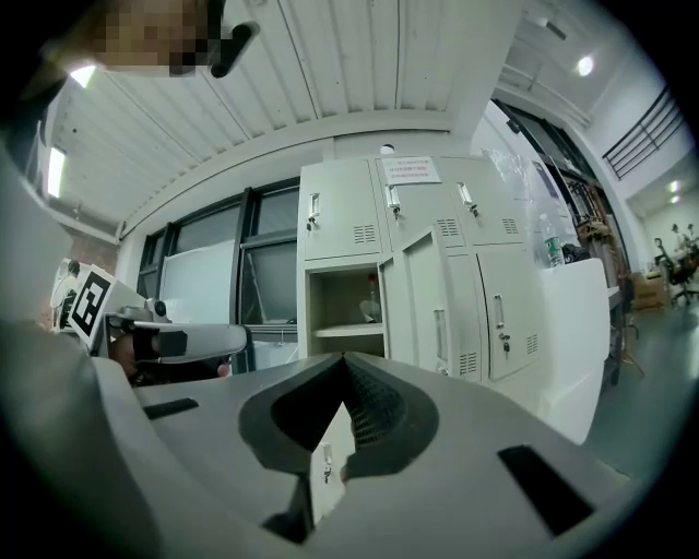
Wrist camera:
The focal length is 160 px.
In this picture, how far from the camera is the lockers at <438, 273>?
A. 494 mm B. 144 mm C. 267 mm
C
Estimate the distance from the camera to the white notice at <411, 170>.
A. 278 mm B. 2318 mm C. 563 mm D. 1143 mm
C
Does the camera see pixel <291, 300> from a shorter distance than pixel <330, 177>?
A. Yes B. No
B
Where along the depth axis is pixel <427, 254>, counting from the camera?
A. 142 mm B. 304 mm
B
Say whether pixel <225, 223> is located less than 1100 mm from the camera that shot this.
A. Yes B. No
B
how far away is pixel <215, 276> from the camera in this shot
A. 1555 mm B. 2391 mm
A
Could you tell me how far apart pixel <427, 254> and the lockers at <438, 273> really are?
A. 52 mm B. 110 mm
A
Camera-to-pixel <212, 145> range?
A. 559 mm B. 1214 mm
B
